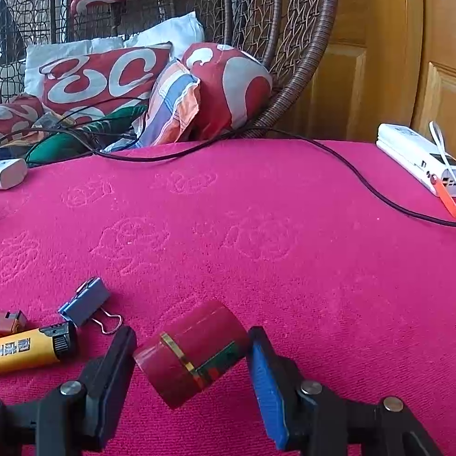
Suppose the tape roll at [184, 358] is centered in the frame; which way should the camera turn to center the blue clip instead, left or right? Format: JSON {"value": "left"}
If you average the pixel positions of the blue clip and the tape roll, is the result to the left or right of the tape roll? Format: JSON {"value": "left"}
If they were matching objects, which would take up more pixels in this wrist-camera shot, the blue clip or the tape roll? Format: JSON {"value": "the tape roll"}
